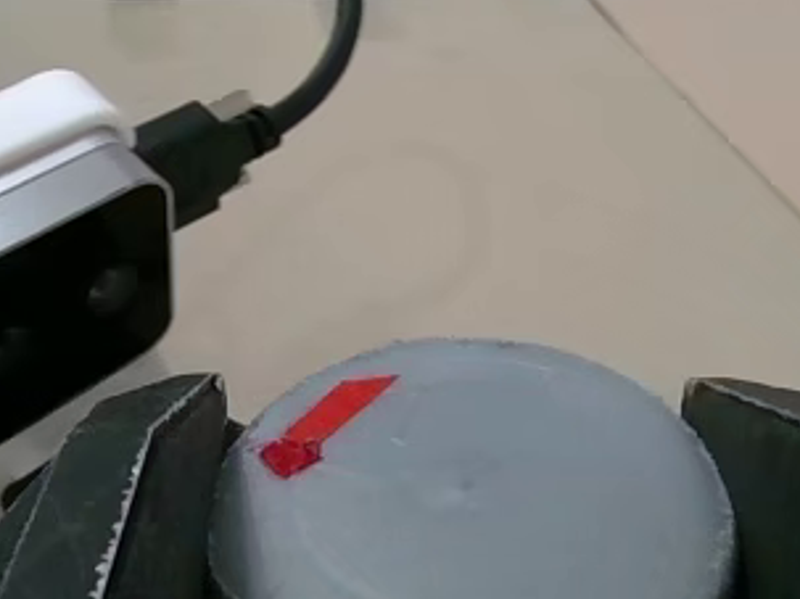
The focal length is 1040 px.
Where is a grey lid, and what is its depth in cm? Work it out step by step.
Position in the image: (471, 536)
Opposite edges: (212, 563), (732, 563)
Apparent size = 732 - 212 = 520 px
Real size: about 4.2 cm
Depth = focal length * real size / apparent size = 1040 * 4.2 / 520 = 8.4 cm
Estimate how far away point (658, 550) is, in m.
0.084
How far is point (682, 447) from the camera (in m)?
0.094
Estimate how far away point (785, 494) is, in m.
0.083
